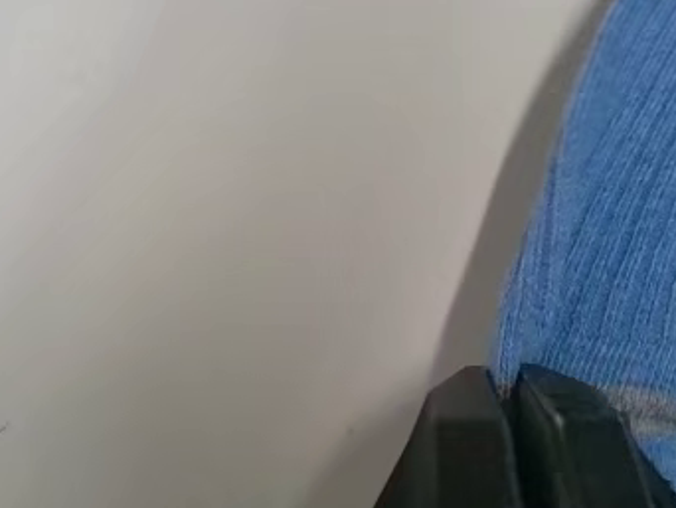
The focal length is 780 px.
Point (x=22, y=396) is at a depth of 4.7 inches.
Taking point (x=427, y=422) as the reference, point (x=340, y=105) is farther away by 2.4 inches.
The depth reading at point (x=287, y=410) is 4.6 inches.
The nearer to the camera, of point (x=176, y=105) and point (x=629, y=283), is point (x=629, y=283).
